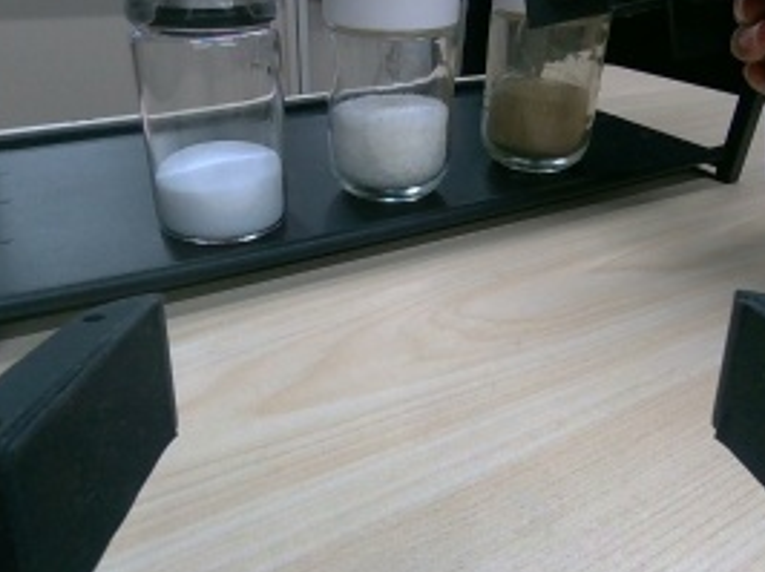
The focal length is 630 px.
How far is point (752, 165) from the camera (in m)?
0.394
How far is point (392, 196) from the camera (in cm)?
29.5
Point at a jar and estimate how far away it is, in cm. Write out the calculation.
Pixel: (544, 61)
Opposite edges: (489, 40), (601, 53)
Span in the image = √((601 - 489)² + (53 - 40)²) = 113 px
Actual span ≈ 5.5 cm
Distance from the camera = focal length × actual span / span in the image = 630 × 5.5 / 113 = 30.7 cm
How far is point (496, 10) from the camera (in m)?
0.309
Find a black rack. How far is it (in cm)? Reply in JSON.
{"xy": [64, 248], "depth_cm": 25.7}
